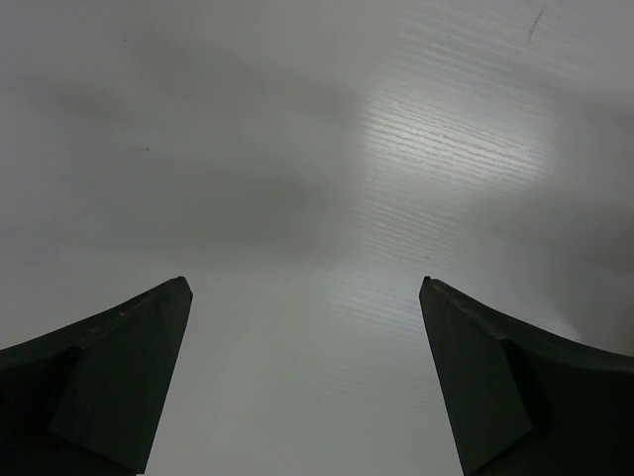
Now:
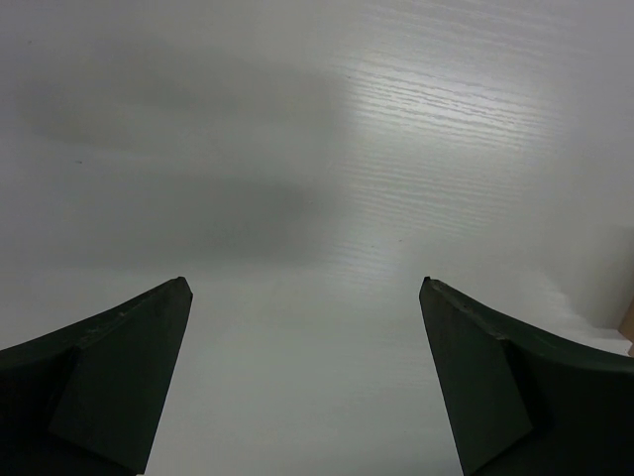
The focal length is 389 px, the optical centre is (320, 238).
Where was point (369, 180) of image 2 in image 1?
[378, 196]
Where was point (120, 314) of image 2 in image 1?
on the gripper
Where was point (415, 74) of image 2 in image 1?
[428, 103]
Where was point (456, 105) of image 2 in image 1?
[462, 134]
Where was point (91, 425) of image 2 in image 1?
on the gripper
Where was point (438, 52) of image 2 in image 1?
[449, 85]
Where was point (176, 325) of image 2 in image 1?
on the gripper
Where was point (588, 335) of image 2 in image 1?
hidden
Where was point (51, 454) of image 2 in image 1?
on the gripper
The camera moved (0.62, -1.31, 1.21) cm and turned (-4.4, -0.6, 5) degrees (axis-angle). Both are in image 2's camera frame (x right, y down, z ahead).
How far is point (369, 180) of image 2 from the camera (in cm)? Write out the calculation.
Same point in image 1: (378, 196)
Lens distortion: small
Corrected for the turn = (378, 196) rotated by (4.4, 0.6, -5) degrees = (378, 160)
Parallax in y = 160 - 180 = -20 px
Pixels from centre = 160 - 238 = -78 px
Depth = (focal length * move down - pixels from centre * move ahead) / parallax = (389 * (-1.31) - (-78) * 1.21) / (-20) = (-509.59 - (-94.38)) / (-20) = -415.21 / (-20) = 20.8 cm
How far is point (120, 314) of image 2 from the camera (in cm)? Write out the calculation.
Same point in image 1: it moves with the camera, so can't triangulate
Depth: about 10.4 cm
